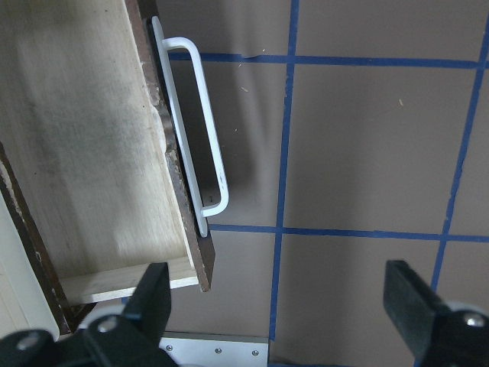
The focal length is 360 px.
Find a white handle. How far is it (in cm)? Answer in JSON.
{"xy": [179, 42], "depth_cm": 31.2}
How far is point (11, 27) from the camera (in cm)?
33.8
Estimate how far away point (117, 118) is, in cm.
36.2
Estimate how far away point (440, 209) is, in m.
0.50
